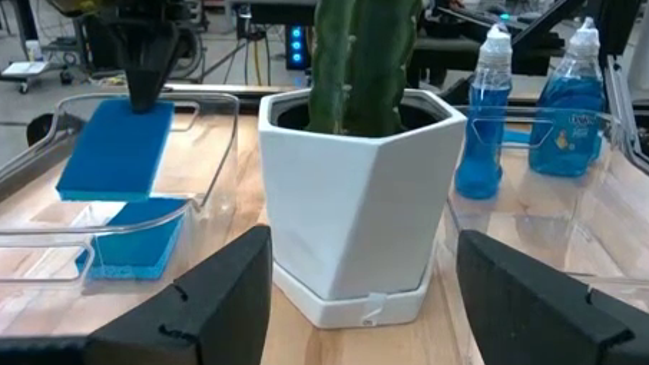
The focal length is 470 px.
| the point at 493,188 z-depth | 20.0in. |
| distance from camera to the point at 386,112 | 11.1in. |
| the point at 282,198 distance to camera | 12.2in. |
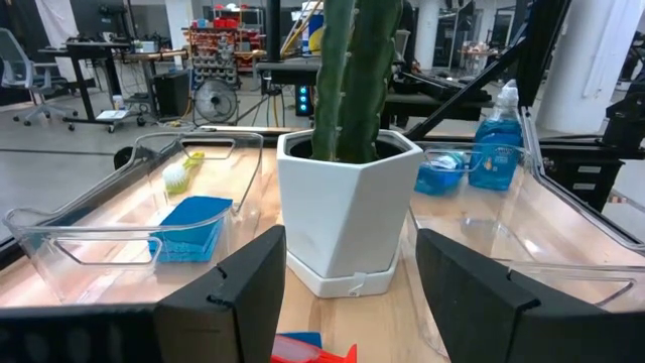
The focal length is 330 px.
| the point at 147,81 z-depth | 126.8in. |
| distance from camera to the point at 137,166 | 21.5in. |
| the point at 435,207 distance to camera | 19.6in. |
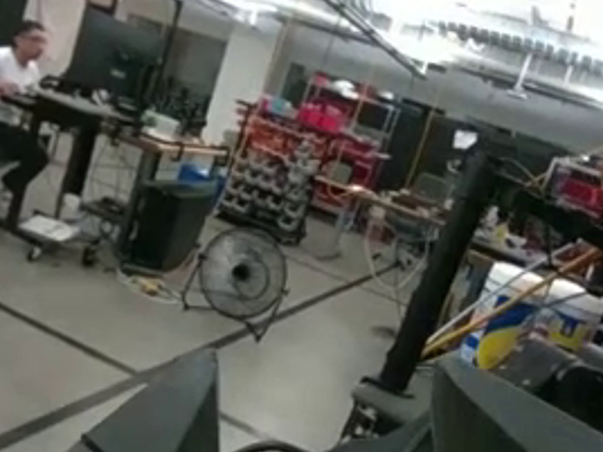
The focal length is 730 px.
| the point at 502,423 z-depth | 3.2in. |
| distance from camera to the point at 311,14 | 214.5in. |
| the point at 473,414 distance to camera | 3.5in. |
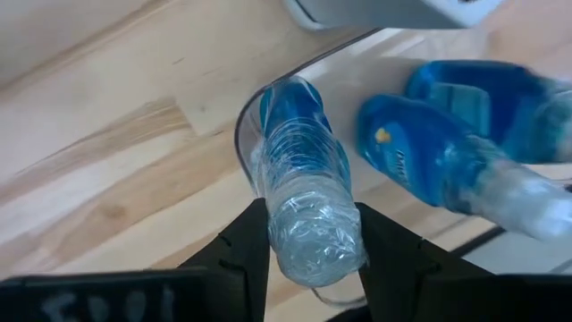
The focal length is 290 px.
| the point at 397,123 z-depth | 8.9in. |
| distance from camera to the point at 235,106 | 11.1in. |
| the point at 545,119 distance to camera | 6.8in. |
